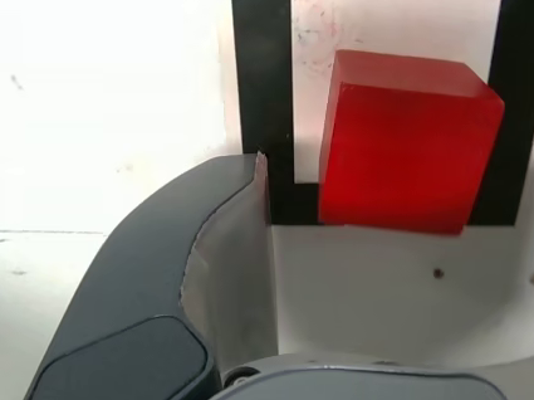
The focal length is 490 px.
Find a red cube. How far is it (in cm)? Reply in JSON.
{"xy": [408, 142], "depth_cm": 12.6}
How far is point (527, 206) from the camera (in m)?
0.173
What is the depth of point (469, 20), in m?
0.146
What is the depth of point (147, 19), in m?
0.155
